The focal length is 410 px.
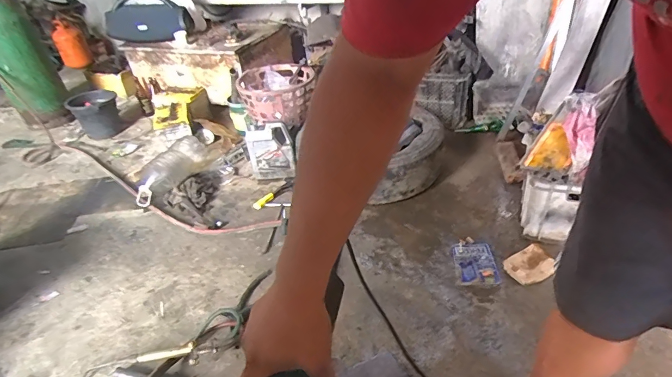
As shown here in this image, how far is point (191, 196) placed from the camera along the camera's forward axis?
1.732m

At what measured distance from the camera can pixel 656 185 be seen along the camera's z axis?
0.476m

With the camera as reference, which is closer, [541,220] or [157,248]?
[541,220]

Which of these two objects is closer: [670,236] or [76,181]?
[670,236]

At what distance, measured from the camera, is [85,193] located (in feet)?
5.993

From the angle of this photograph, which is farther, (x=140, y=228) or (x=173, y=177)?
(x=173, y=177)

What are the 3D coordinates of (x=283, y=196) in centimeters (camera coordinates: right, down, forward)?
(-22.3, 3.6, 173.9)

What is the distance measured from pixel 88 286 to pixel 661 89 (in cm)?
157.4

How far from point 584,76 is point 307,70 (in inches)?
50.30

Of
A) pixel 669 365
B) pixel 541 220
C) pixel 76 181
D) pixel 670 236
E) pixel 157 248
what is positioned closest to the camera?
pixel 670 236

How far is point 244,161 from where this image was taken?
197.9 cm

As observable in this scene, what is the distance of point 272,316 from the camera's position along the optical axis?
0.416 metres

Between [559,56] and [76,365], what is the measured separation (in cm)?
225.8

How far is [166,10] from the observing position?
2.346 meters

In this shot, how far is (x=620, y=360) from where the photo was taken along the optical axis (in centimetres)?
69.3

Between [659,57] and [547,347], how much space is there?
2.010ft

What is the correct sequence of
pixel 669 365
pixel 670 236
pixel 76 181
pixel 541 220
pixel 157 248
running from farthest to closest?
pixel 76 181 → pixel 157 248 → pixel 541 220 → pixel 669 365 → pixel 670 236

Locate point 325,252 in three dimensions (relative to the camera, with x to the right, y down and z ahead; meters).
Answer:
(-0.011, 0.068, 0.421)

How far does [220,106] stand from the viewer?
7.876 ft

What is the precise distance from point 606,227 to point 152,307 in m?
1.262

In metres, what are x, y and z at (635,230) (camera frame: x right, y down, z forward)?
(0.382, 0.054, 0.513)

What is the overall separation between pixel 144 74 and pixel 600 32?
2.303m

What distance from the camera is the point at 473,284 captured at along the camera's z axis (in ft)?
4.200
